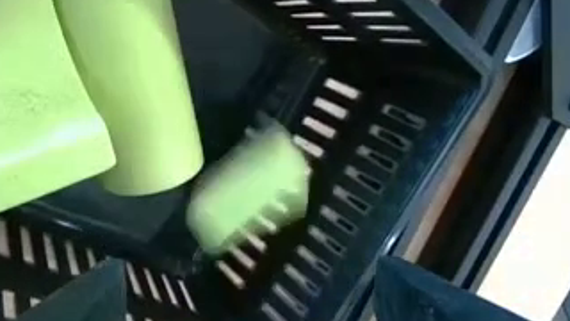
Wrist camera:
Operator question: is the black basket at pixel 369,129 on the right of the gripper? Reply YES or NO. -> YES
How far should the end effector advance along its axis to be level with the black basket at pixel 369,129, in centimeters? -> 7.1 cm
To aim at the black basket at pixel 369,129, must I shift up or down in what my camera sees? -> Up
